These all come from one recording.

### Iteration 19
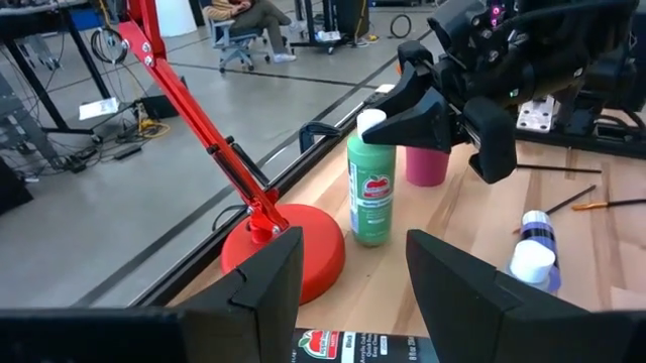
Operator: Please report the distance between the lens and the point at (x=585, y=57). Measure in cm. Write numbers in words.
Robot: Twenty-eight centimetres.

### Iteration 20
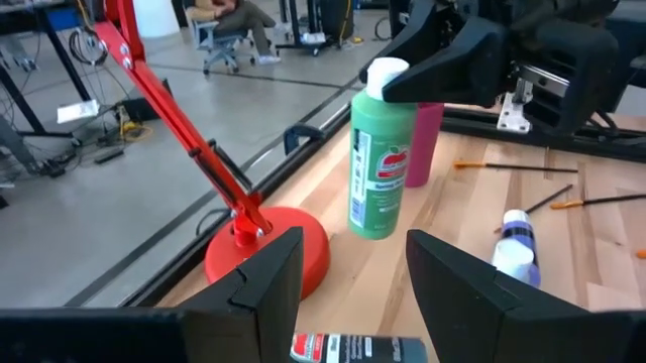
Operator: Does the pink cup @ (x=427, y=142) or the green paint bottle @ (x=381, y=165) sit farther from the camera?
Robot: The pink cup.
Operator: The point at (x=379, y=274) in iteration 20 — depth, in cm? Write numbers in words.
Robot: Thirty-seven centimetres.
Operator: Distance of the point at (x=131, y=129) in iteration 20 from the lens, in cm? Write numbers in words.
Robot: Two hundred seventy-three centimetres.

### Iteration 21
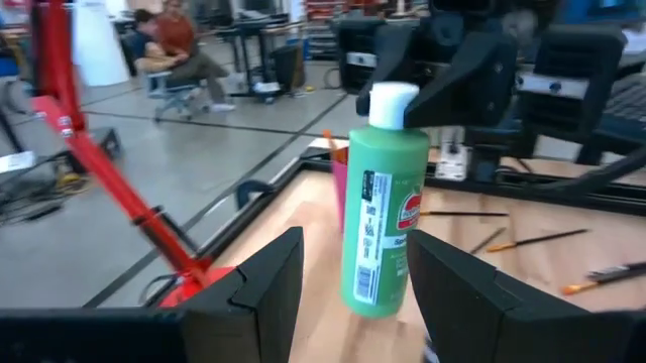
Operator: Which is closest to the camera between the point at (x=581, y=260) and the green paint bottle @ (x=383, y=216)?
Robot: The green paint bottle @ (x=383, y=216).
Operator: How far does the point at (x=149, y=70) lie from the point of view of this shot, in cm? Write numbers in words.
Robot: Three hundred thirty-seven centimetres.
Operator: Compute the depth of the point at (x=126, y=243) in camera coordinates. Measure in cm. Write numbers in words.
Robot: One hundred eighty-seven centimetres.
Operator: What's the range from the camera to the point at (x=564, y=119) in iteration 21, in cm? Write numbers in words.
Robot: Twenty centimetres.

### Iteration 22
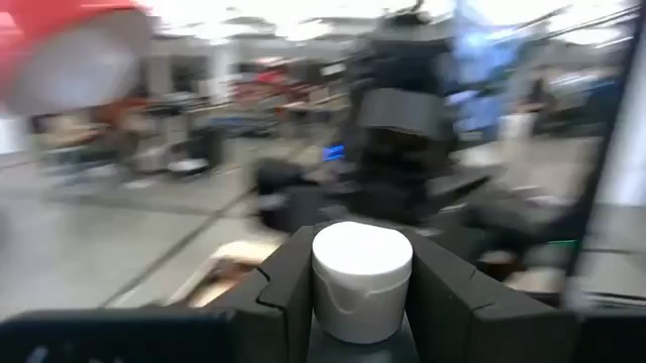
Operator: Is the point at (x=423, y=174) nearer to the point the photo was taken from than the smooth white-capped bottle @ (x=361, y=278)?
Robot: No.
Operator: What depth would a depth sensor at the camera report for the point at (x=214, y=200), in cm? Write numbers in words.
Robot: Three hundred forty-eight centimetres.
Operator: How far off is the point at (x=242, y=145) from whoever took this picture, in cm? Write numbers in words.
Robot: Five hundred twenty-nine centimetres.
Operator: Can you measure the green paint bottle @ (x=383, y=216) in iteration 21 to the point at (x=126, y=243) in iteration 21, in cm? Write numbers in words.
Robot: Two hundred seven centimetres.

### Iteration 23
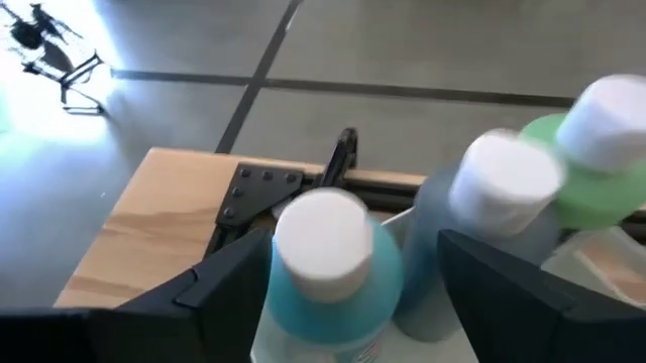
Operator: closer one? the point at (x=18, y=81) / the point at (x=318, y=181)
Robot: The point at (x=318, y=181).
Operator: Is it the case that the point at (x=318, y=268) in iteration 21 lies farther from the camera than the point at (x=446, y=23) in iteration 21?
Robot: Yes.
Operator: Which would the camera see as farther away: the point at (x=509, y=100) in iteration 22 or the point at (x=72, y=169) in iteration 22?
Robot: The point at (x=72, y=169) in iteration 22.
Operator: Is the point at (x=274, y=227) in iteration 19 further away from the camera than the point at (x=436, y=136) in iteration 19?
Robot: Yes.
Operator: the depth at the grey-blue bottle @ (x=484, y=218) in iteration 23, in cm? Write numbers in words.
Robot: Ten centimetres.
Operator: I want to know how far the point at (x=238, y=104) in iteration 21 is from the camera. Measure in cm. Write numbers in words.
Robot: Four hundred twelve centimetres.
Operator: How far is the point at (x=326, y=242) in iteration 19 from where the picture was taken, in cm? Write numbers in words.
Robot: Thirty-eight centimetres.
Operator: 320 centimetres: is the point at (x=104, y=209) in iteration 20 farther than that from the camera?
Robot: No.
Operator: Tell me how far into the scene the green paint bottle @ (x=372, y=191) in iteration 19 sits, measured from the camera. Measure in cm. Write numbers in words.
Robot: Thirty-four centimetres.
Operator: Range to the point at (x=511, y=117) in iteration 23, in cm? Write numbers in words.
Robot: One hundred forty-three centimetres.
